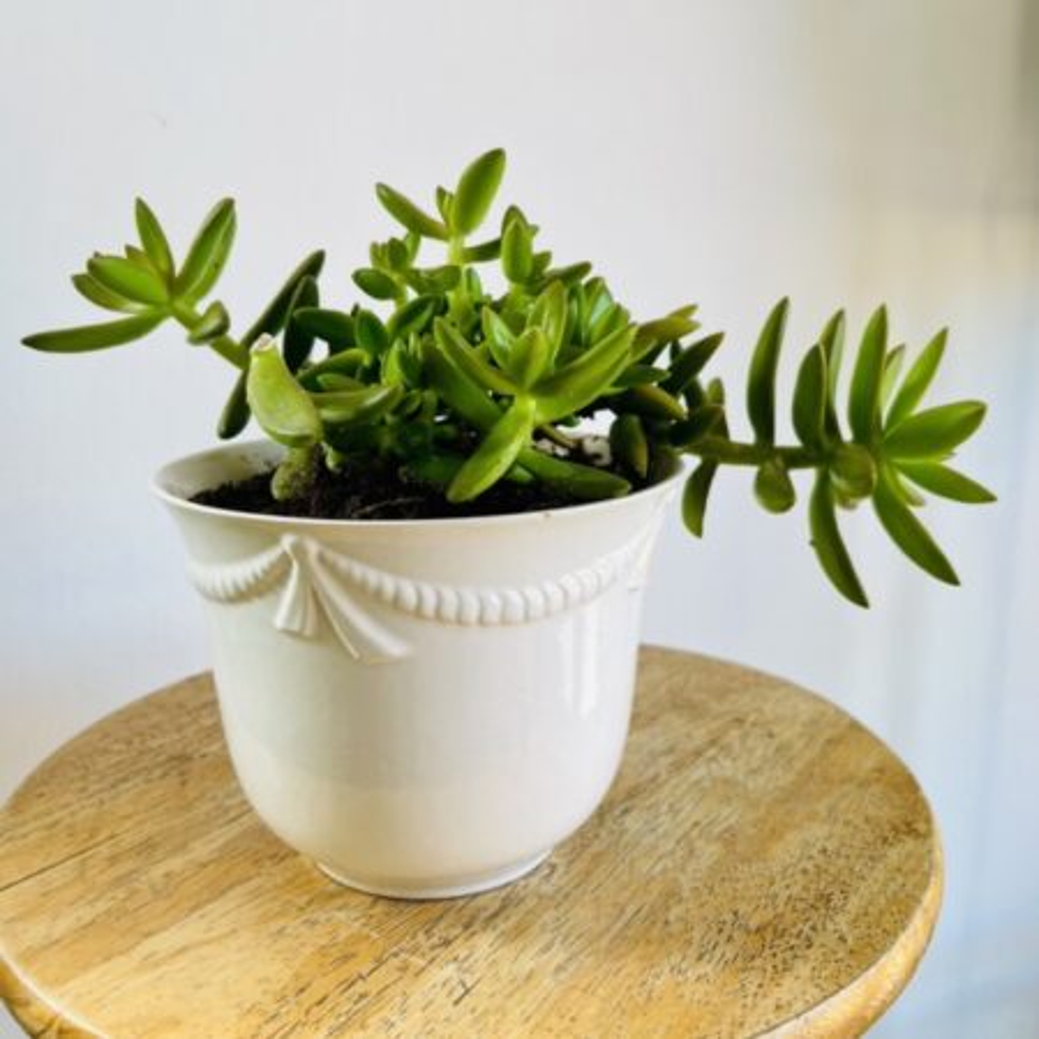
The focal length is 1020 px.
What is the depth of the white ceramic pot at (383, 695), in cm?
39.0
